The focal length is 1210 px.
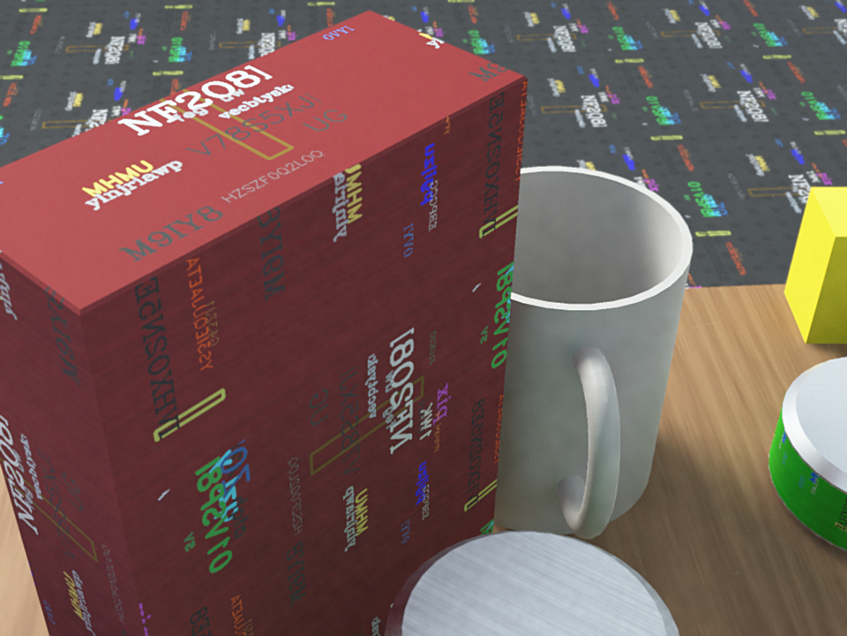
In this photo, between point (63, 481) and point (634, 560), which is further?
point (634, 560)

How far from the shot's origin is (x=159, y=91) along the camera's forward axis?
2.680 m

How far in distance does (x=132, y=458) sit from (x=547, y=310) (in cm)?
15.8

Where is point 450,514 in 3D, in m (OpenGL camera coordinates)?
(0.009, -0.064, -0.396)

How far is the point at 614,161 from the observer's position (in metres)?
2.479

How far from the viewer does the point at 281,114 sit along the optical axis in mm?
298

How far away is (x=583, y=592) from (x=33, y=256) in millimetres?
141

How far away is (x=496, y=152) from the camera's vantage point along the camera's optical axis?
1.054 feet

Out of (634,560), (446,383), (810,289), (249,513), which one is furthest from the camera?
(810,289)

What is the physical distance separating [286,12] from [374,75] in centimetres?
280.1

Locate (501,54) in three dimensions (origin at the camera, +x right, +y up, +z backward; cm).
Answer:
(18.4, 62.1, -284.9)

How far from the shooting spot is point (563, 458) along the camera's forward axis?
0.422m

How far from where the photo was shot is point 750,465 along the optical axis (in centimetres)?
47.6

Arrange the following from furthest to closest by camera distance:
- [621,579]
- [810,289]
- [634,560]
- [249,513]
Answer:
1. [810,289]
2. [634,560]
3. [249,513]
4. [621,579]

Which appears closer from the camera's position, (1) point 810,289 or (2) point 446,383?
(2) point 446,383

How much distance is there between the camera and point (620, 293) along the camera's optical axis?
0.466 m

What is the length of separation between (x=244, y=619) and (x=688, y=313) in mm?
291

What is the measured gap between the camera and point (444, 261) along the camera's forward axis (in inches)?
12.82

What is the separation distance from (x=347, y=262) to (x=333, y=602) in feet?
0.398

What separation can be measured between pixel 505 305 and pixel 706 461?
157 mm

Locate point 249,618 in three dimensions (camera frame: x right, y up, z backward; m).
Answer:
(-0.048, -0.083, -0.332)

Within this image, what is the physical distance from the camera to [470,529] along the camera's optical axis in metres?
0.413

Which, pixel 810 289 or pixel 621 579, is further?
pixel 810 289
